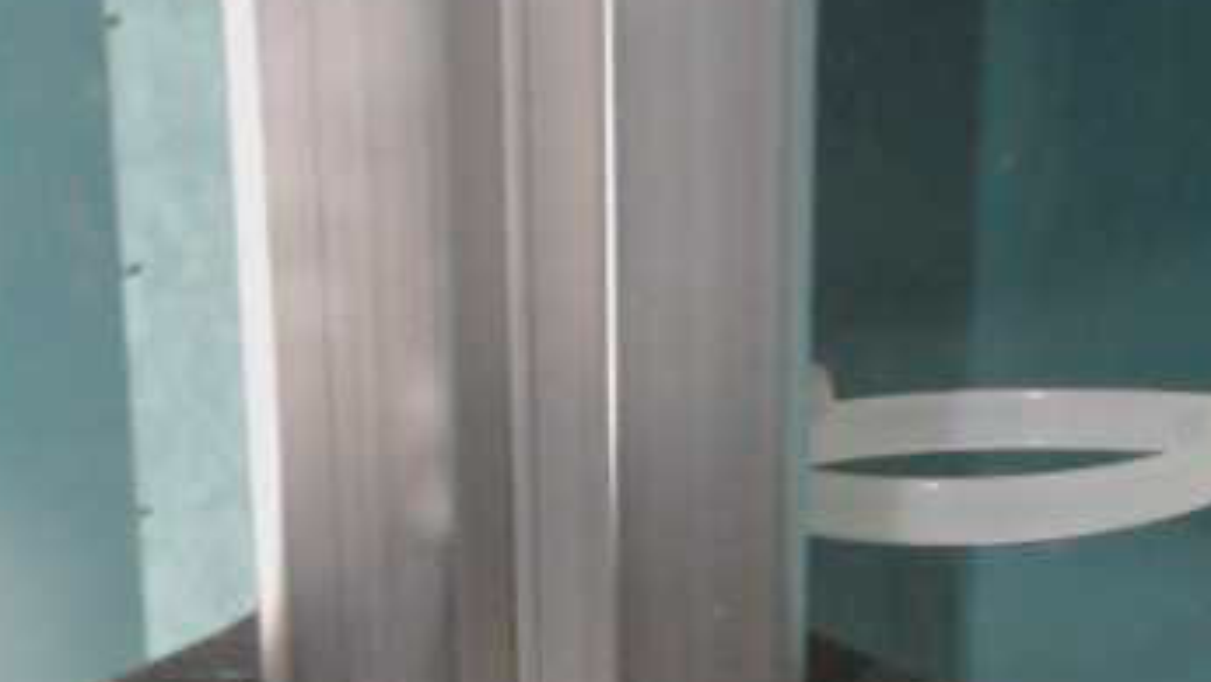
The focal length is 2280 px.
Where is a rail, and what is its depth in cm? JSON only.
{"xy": [519, 92], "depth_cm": 11.4}
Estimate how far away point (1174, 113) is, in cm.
17.9
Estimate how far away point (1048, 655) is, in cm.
19.3
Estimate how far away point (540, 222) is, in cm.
11.6
